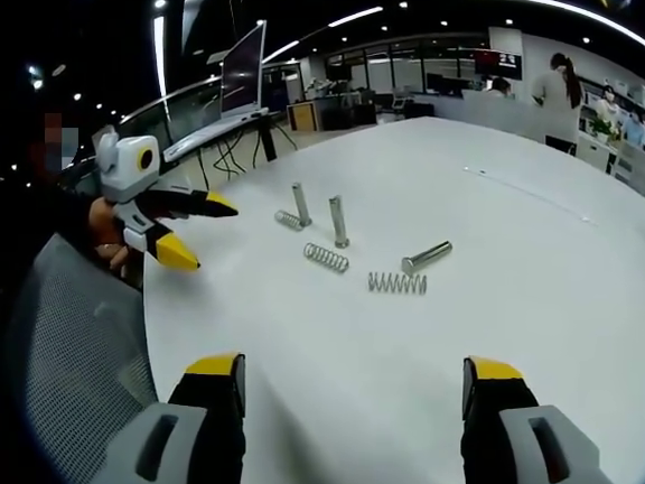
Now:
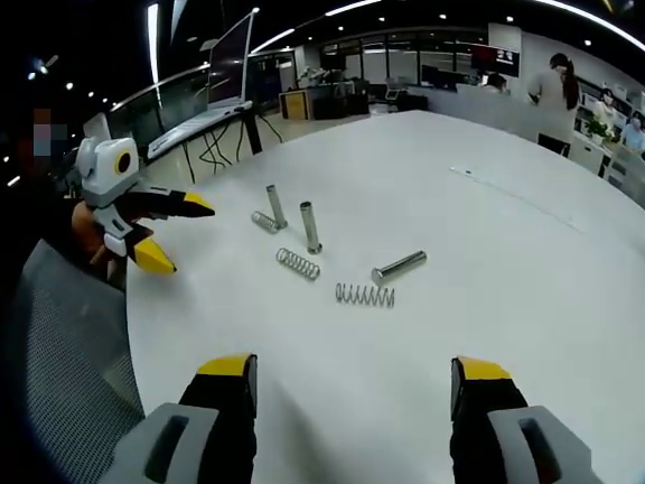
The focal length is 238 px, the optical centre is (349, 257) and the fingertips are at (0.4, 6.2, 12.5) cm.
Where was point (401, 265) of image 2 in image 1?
[430, 254]
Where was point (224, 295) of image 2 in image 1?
[250, 290]
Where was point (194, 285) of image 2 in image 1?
[215, 283]
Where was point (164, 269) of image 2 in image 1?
[187, 264]
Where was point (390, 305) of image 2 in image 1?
[422, 292]
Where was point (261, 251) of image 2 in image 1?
[286, 248]
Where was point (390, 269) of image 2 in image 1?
[419, 258]
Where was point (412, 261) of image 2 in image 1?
[439, 251]
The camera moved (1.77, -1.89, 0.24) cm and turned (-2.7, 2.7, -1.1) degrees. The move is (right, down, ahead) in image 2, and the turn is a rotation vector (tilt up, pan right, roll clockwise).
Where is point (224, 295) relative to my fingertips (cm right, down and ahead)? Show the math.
In image 1: (250, 290)
Lens distortion: too large to triangulate
Depth ≈ 22.2 cm
Right of the camera ≈ -13.0 cm
Down from the camera ≈ 4.0 cm
From the fingertips = (right, down, depth) - fingertips = (-13.0, 4.0, 22.2) - (0.4, 6.2, 12.5) = (-13.4, -2.2, 9.7) cm
Between the fingers? no
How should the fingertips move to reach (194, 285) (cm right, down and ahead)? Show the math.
In image 1: (215, 283)
Lens distortion: too large to triangulate
Depth ≈ 23.5 cm
Right of the camera ≈ -18.2 cm
Down from the camera ≈ 3.3 cm
From the fingertips = (right, down, depth) - fingertips = (-18.2, 3.3, 23.5) - (0.4, 6.2, 12.5) = (-18.6, -2.9, 11.0) cm
Between the fingers? no
